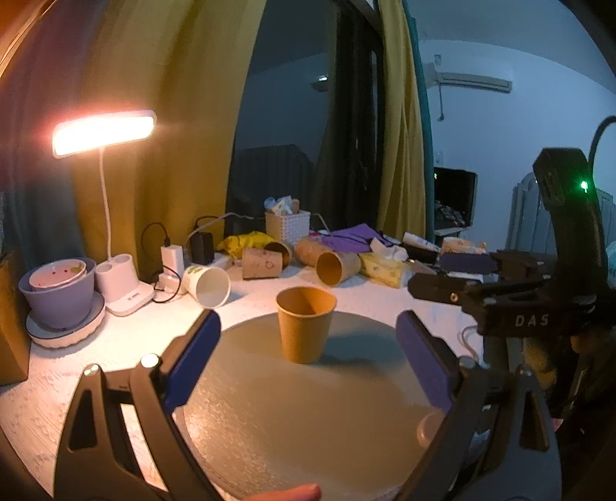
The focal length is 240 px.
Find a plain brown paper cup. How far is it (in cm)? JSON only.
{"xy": [334, 266], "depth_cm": 48.8}
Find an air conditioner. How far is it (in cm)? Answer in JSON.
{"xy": [447, 70], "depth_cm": 148.3}
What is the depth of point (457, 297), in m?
0.12
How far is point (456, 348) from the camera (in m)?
0.28
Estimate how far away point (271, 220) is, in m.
0.64
